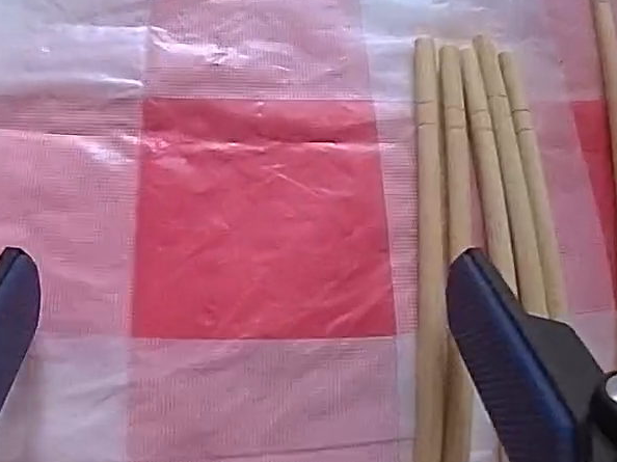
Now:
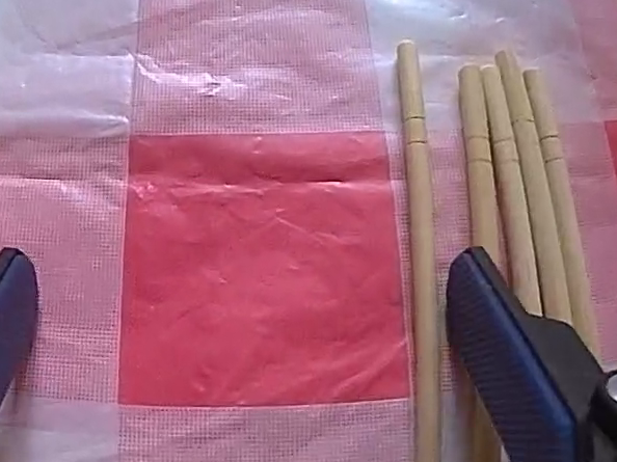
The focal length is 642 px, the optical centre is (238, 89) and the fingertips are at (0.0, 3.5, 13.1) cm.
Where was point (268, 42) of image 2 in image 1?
[269, 19]
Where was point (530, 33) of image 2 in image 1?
[506, 22]
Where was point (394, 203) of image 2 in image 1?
[381, 163]
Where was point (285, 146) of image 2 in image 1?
[284, 111]
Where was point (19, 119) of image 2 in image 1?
[41, 81]
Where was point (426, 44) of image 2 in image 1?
[413, 27]
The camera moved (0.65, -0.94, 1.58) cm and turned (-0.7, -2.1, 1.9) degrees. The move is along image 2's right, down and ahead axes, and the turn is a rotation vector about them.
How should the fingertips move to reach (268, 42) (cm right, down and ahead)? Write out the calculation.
Same point in image 1: (269, 19)
Lens distortion: small
With the camera's turn undone = (269, 19) rotated by (0.7, 2.1, -1.9) degrees = (290, 9)
Parallax in y = 9 − 42 = -33 px
Pixels from centre = 9 − 89 = -80 px
Depth = (focal length × move down − pixels from centre × move ahead) / parallax = (642 × (-0.94) − (-80) × 1.58) / (-33) = (-603.48 − (-126.4)) / (-33) = -477.08 / (-33) = 14.5 cm
Right of the camera = (x − centre x) × depth / focal length = (268 − 238) × 14.5 / 642 = 0.7 cm
Down from the camera = (y − centre y) × depth / focal length = (42 − 89) × 14.5 / 642 = -1.1 cm
Offset = (right, down, depth) − fingertips = (0.7, -1.1, 14.5) − (0.0, 3.5, 13.1) = (0.7, -4.6, 1.4) cm
Between the fingers? no
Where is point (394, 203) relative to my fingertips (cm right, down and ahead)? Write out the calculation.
Same point in image 1: (381, 163)
Lens distortion: small
With the camera's turn undone = (381, 163) rotated by (0.7, 2.1, -1.9) degrees = (408, 150)
Parallax in y = 150 − 203 = -53 px
Pixels from centre = 150 − 89 = 61 px
Depth = (focal length × move down − pixels from centre × move ahead) / parallax = (642 × (-0.94) − 61 × 1.58) / (-53) = (-603.48 − 96.38) / (-53) = -699.86 / (-53) = 13.2 cm
Right of the camera = (x − centre x) × depth / focal length = (394 − 238) × 13.2 / 642 = 3.2 cm
Down from the camera = (y − centre y) × depth / focal length = (203 − 89) × 13.2 / 642 = 2.3 cm
Offset = (right, down, depth) − fingertips = (3.2, 2.3, 13.2) − (0.0, 3.5, 13.1) = (3.2, -1.2, 0.1) cm
Between the fingers? maybe
